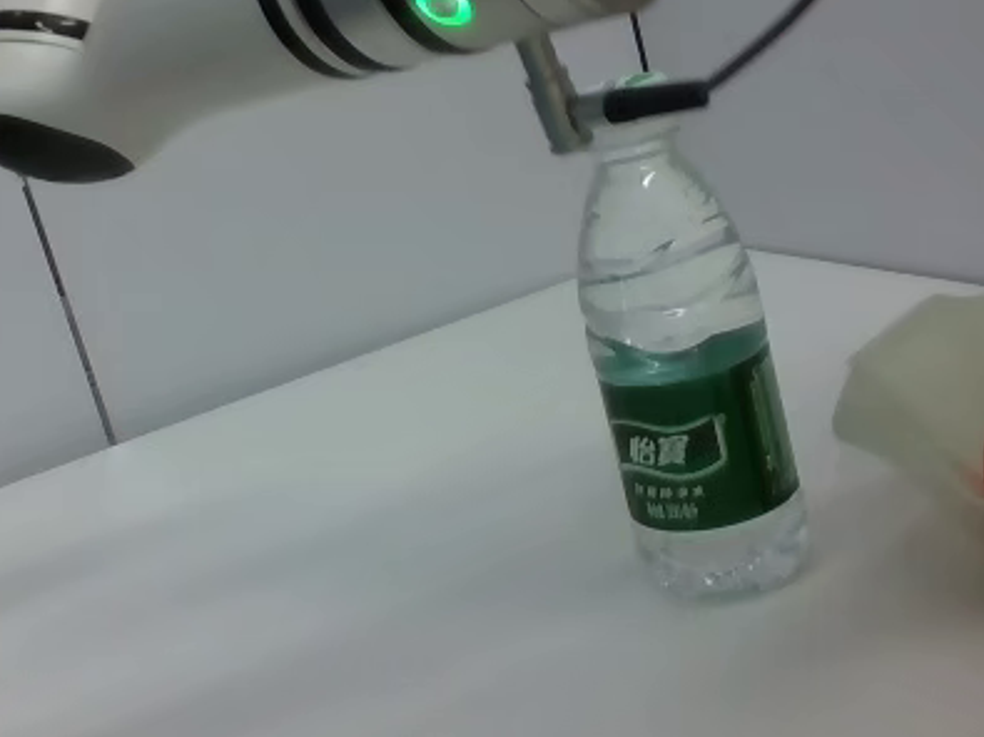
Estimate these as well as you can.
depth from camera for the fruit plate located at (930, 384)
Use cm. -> Around 55.5 centimeters
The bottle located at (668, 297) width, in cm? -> Around 5.7 centimeters
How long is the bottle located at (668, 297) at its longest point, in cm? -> Around 16.3 centimeters
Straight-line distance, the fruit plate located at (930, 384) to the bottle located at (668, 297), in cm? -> Around 12.7 centimeters
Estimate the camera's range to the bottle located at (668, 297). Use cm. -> Around 49.1 centimeters
